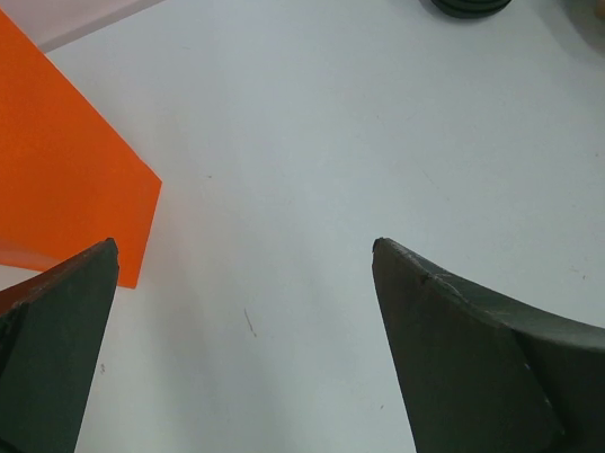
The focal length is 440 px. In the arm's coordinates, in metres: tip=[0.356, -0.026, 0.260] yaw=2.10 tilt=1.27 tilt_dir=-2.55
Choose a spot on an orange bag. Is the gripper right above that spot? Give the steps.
Orange bag: at (8, 172)
Spot straight below the gripper: (304, 325)
Gap right in the picture ≈ -0.142 m
Gap up in the picture ≈ 0.064 m
Picture right, in the arm's axes = (cos(yaw), sin(yaw)) = (cos(2.10), sin(2.10)) = (-0.505, 0.863)
Picture up, in the arm's axes = (-sin(yaw), cos(yaw)) = (-0.863, -0.505)
Move = gap right × picture right + gap up × picture up = -0.142 × (-0.505, 0.863) + 0.064 × (-0.863, -0.505) = (0.016, -0.155) m
Target = tip + move = (0.356, -0.026) + (0.016, -0.155) = (0.372, -0.181) m
Length of the move = √(0.016² + (-0.155)²) = 0.156 m
Lined up (within 0.02 m)? 0.156 ≥ 0.02, so no
